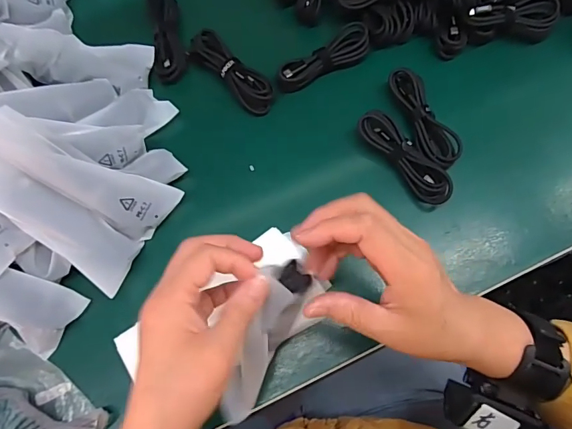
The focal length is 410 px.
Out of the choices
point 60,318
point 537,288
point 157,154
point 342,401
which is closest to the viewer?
point 60,318

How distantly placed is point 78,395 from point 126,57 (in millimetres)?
327

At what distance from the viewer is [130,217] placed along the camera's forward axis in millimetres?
374

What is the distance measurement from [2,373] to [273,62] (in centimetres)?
39.2

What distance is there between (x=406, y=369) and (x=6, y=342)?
40.7 centimetres

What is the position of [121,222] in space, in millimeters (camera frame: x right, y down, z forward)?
(-146, 7, 375)

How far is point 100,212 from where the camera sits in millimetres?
376

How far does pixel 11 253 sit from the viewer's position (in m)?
0.352

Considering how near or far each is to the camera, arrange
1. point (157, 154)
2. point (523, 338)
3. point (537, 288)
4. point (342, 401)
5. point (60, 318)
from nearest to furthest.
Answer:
point (523, 338), point (60, 318), point (157, 154), point (342, 401), point (537, 288)

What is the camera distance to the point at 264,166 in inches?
17.50

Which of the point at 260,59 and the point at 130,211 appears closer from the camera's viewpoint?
the point at 130,211

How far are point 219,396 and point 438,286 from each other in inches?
5.71

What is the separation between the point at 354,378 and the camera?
0.502 metres

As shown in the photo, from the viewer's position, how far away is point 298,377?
0.352 meters

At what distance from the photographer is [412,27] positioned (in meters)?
0.434

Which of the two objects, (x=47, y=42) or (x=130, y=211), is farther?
(x=47, y=42)

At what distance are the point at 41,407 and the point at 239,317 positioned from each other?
0.229 metres

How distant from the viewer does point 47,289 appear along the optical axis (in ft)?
1.192

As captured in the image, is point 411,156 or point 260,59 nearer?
point 411,156

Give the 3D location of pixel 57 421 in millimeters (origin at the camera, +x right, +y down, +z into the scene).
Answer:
(-188, 172, 352)

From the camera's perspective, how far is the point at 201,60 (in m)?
0.444

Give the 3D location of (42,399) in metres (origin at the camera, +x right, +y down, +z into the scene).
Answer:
(-0.205, 0.157, 0.361)

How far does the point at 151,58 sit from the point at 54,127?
0.425ft
